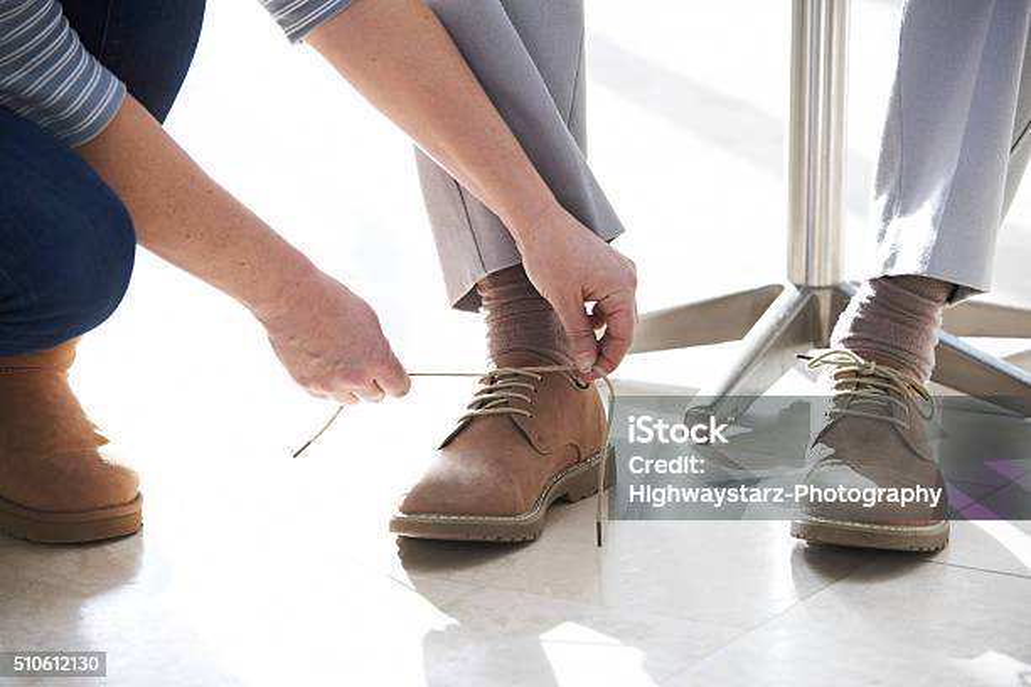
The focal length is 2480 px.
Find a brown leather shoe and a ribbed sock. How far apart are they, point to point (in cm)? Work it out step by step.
Brown leather shoe: at (509, 457), depth ≈ 175.8 cm
Ribbed sock: at (895, 322), depth ≈ 177.7 cm
Offset across the image ≈ 29.3 cm
Depth offset = 177.7 - 175.8 = 1.9 cm
Total distance = √(offset across the image² + depth offset²) = √(29.3² + 1.9²) = 29.4 cm
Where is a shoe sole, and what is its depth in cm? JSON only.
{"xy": [509, 524], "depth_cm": 172.6}
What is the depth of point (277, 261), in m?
1.539
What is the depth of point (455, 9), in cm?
171.1
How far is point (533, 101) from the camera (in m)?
1.725
